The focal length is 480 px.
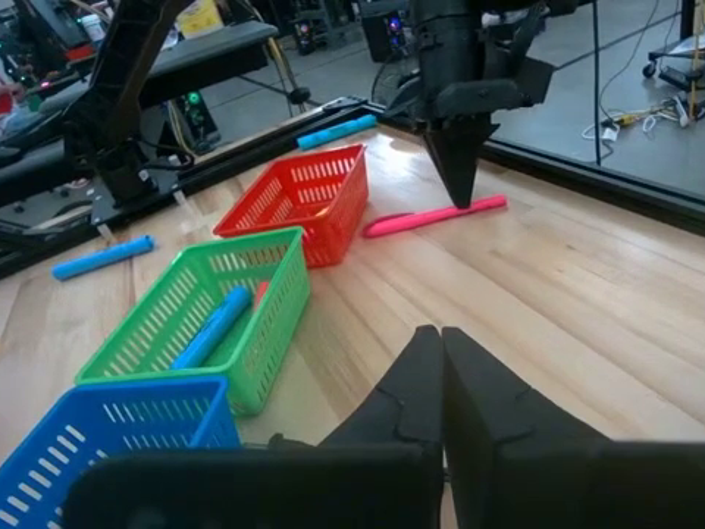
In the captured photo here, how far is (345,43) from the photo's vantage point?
21.611 feet

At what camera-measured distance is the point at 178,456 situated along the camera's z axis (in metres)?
0.036

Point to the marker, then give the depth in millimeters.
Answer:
(434, 218), 439 millimeters

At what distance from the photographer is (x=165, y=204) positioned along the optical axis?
70.2cm

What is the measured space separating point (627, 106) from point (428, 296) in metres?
2.800

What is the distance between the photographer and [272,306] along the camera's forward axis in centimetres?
33.2

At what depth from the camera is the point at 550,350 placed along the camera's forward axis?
278mm

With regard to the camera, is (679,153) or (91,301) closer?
(91,301)

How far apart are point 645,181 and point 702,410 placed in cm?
21.8

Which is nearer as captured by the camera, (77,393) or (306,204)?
(77,393)

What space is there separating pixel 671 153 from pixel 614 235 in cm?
210.4

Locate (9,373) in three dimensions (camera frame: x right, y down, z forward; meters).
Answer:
(-0.309, 0.100, 0.455)

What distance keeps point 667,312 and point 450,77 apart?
24.0cm

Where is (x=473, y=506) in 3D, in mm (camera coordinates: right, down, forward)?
(19, 38, 73)

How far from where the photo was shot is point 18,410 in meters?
0.403

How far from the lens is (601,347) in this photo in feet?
0.877

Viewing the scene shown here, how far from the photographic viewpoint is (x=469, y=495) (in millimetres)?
74

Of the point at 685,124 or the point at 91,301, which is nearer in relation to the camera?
the point at 91,301
